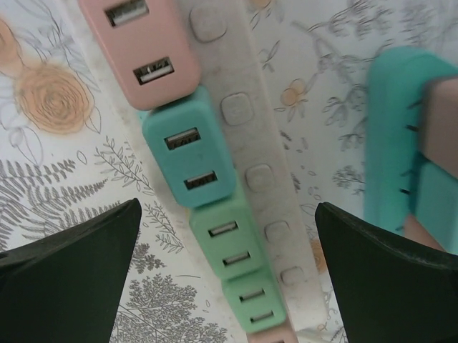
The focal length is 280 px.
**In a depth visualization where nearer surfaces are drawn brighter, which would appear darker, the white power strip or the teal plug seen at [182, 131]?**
the white power strip

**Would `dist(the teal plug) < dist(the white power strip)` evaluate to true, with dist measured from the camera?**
yes

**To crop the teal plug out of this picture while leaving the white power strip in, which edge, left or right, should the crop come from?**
left

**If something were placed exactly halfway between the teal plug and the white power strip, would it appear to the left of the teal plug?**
no

